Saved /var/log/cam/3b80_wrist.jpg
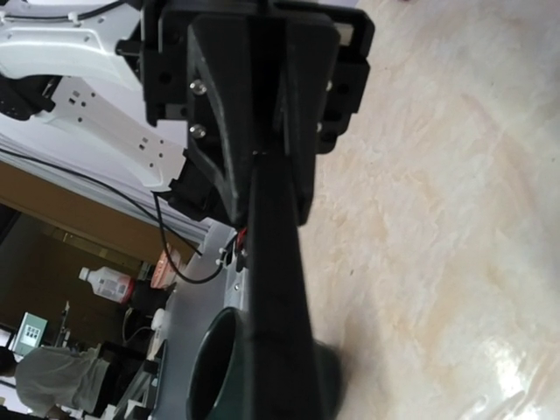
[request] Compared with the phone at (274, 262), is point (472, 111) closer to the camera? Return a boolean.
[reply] false
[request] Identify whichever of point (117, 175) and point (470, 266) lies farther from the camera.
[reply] point (117, 175)
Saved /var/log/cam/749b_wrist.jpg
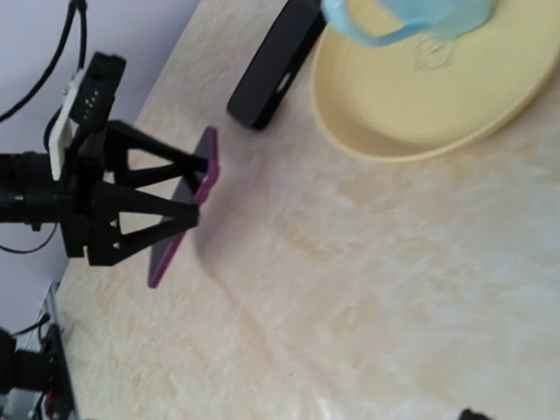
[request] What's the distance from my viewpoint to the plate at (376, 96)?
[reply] 317 millimeters
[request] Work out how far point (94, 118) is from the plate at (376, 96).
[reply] 201 millimeters
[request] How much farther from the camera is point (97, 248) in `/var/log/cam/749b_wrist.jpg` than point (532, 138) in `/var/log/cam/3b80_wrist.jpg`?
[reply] 82 millimeters
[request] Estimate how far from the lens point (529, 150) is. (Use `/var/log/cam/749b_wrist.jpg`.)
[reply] 222 millimeters
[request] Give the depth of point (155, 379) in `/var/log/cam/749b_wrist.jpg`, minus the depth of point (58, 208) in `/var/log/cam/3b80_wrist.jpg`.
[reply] -1347 millimeters
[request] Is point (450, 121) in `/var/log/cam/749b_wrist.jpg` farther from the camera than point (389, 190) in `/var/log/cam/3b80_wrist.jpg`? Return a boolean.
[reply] false
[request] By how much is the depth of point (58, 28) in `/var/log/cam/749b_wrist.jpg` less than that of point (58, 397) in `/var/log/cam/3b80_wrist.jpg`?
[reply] 1866 millimeters
